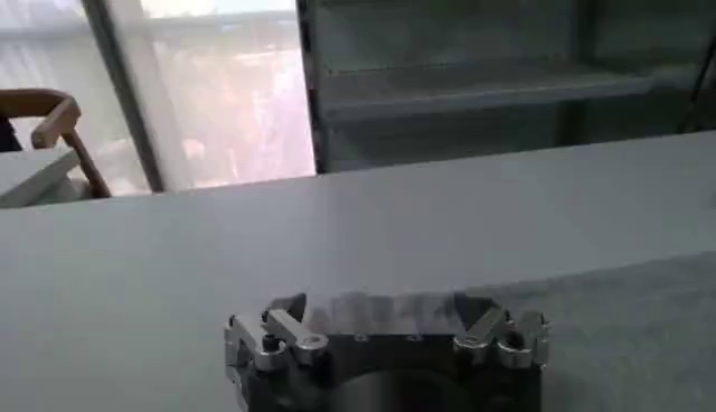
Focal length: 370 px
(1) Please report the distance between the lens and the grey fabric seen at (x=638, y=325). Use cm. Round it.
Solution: approx. 21 cm
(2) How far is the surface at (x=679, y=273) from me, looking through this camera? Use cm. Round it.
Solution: approx. 24 cm
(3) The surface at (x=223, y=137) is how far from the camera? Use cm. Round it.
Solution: approx. 150 cm
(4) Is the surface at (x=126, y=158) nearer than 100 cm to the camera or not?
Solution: no
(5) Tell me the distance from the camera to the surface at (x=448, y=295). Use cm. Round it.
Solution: approx. 23 cm
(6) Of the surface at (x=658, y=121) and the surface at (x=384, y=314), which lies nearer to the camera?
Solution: the surface at (x=384, y=314)
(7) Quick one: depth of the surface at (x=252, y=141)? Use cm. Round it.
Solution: approx. 151 cm
